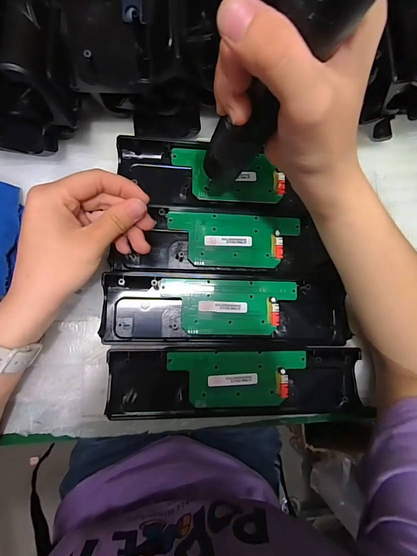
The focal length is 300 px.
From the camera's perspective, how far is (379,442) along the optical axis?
25.3 centimetres

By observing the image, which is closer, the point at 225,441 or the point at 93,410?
the point at 93,410

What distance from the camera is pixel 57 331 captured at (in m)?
0.291

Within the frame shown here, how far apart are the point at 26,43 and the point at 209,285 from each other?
23.9cm

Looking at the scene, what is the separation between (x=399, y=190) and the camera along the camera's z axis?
353 mm

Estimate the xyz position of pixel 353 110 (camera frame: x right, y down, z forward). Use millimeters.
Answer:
(74, -86, 156)

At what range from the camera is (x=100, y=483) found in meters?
0.394

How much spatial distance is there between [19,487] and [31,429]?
96.2cm

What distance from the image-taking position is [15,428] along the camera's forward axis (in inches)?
11.17

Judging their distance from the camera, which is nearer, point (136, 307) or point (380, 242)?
point (380, 242)

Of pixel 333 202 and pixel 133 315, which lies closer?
pixel 333 202

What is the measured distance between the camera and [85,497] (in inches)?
15.21

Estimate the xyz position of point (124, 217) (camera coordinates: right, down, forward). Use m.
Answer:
(-0.066, -0.048, 0.238)

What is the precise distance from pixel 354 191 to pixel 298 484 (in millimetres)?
1170

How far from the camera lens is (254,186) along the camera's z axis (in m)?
0.322

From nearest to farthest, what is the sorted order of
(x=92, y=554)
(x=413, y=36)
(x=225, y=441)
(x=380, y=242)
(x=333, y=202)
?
(x=333, y=202) < (x=380, y=242) < (x=92, y=554) < (x=413, y=36) < (x=225, y=441)

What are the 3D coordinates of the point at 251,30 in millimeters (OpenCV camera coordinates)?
(17, -98, 120)

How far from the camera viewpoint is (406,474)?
219mm

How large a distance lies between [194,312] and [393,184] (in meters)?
0.275

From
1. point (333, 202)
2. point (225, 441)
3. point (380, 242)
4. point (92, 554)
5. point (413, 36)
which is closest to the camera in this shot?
point (333, 202)

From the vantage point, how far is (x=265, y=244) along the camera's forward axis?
31.6 centimetres

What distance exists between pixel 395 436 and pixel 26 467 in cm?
115.1

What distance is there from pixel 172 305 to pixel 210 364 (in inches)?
2.71
